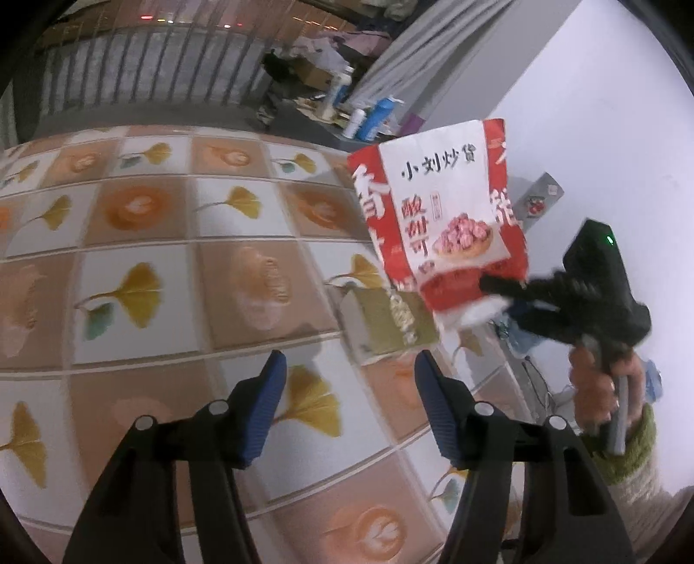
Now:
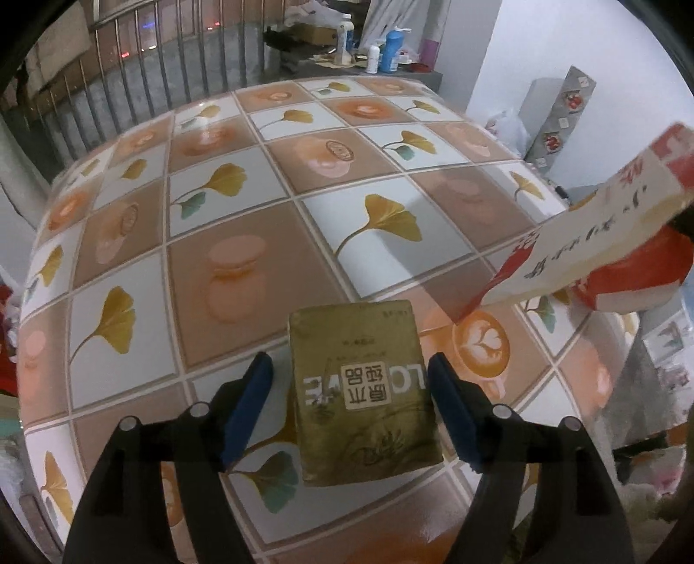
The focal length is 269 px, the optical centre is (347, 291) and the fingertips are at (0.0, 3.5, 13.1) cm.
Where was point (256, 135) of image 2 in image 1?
[189, 221]
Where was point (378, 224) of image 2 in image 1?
[297, 412]
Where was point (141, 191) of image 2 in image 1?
[53, 259]
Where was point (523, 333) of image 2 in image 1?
[421, 520]
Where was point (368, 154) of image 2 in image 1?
[307, 292]
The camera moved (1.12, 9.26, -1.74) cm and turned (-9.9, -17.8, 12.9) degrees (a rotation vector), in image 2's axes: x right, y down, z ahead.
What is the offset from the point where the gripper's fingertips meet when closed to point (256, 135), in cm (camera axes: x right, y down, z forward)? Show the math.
Match in image 1: (189, 221)
Lens distortion: too large to triangulate
Estimated depth: about 23.6 cm
Right of the camera: about -9.6 cm
Down from the camera: about -16.5 cm
From the fingertips = (right, down, depth) - fingertips = (-9.6, -16.5, 23.6) - (0.0, 3.5, 13.1) = (-9.6, -20.0, 10.5) cm
Between the fingers? no
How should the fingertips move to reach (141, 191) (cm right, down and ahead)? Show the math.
Match in image 1: (53, 259)
Lens distortion: too large to triangulate
Estimated depth: about 18.4 cm
Right of the camera: about -19.3 cm
Down from the camera: about -9.5 cm
From the fingertips = (right, down, depth) - fingertips = (-19.3, -9.5, 18.4) - (0.0, 3.5, 13.1) = (-19.3, -13.0, 5.3) cm
Between the fingers? no
